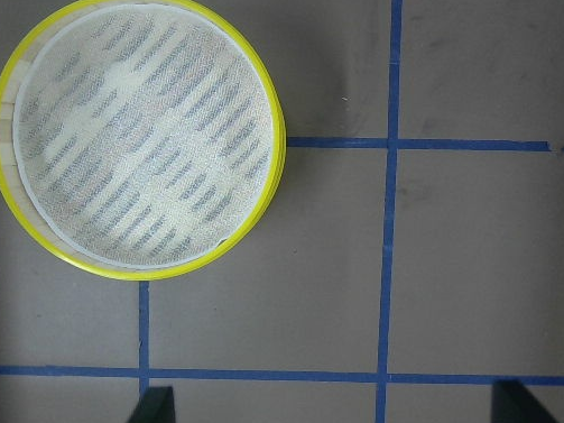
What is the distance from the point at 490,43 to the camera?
486 mm

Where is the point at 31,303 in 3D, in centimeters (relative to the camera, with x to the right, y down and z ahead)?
(-25.4, 9.3, 53.5)

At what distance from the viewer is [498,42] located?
1.593ft

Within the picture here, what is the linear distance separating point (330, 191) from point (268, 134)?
11.8 centimetres

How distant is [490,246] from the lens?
20.17 inches

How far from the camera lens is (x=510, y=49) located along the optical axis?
19.14 inches

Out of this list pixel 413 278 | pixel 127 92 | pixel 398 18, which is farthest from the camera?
pixel 413 278

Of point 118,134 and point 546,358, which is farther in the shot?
point 546,358

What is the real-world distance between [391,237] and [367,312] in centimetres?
8.1

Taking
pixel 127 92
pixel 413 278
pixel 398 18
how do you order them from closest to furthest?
pixel 127 92, pixel 398 18, pixel 413 278

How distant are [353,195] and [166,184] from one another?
18.5 cm

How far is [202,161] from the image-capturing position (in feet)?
1.384

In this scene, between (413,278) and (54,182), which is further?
(413,278)

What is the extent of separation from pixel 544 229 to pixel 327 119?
24.1 centimetres

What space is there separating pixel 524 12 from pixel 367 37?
15.1cm

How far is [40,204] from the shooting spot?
0.424m

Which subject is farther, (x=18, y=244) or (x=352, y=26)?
(x=18, y=244)

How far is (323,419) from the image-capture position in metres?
0.542

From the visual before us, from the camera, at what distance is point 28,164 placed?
16.59 inches

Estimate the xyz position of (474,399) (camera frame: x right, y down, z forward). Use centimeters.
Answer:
(19.9, 19.4, 53.4)

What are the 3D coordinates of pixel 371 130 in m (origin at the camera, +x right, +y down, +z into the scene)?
(0.087, -0.079, 0.501)

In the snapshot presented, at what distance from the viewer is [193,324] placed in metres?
0.533

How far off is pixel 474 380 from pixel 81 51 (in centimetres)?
48.3
